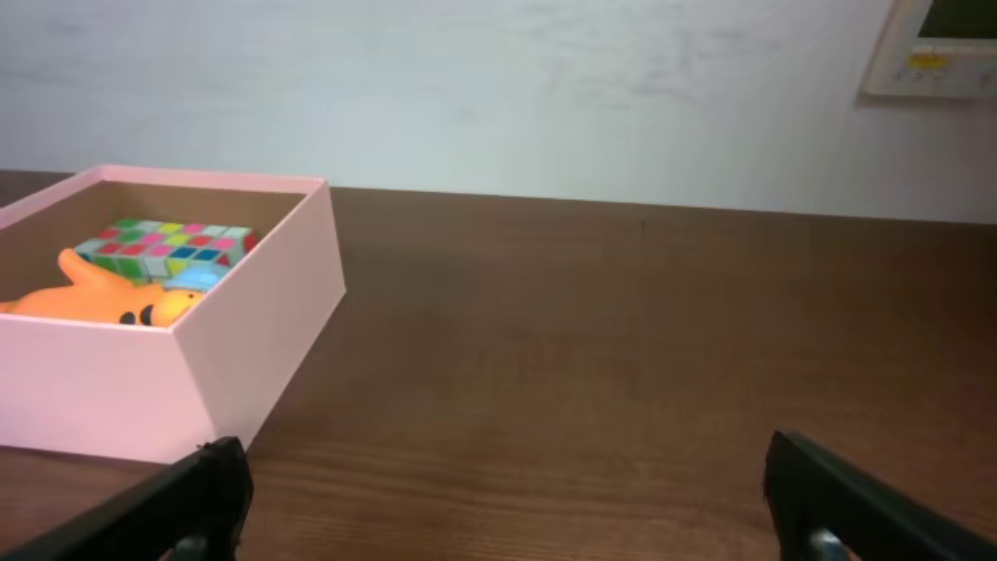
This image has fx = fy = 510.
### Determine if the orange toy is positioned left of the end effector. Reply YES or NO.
YES

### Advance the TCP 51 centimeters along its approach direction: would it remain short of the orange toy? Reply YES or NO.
NO

